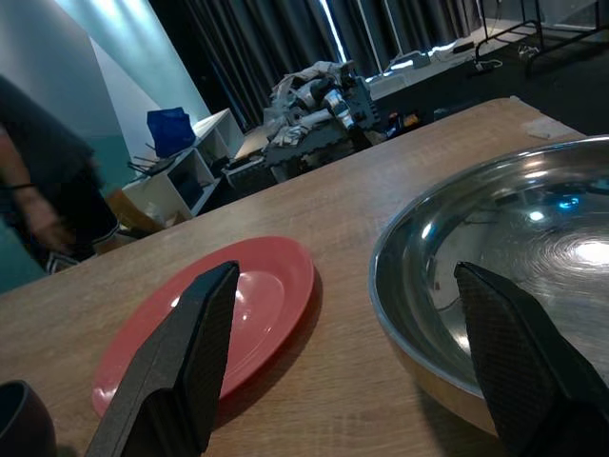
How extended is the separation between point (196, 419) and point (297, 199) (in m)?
0.411

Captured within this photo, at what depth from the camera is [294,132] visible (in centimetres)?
171.8

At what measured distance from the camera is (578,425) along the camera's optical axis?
0.212ft

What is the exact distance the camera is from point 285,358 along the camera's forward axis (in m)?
0.251

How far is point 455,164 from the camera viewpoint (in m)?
0.375

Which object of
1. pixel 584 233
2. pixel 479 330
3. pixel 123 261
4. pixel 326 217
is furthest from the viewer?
pixel 123 261

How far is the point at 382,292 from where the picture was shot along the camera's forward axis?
18.3 centimetres

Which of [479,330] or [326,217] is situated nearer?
[479,330]

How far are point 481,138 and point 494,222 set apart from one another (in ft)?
0.694

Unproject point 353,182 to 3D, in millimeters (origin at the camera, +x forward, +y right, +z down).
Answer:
(448, 57, -49)

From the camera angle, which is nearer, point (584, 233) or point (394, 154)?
point (584, 233)

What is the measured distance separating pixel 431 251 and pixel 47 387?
375 mm

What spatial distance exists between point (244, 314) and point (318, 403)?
0.112 meters

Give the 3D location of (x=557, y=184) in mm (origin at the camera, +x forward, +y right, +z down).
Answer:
(212, 138, -22)

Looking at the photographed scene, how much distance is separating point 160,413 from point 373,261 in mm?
142

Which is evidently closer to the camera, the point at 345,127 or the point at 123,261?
the point at 123,261

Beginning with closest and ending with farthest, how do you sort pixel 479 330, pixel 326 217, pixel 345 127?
pixel 479 330, pixel 326 217, pixel 345 127

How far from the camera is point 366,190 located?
1.355ft

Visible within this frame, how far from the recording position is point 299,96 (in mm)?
1920

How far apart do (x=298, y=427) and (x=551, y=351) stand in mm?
167

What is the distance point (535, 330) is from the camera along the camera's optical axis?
7.5cm

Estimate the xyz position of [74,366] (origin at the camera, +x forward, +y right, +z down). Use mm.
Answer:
(377, -224, 138)

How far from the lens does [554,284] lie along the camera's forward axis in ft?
0.599
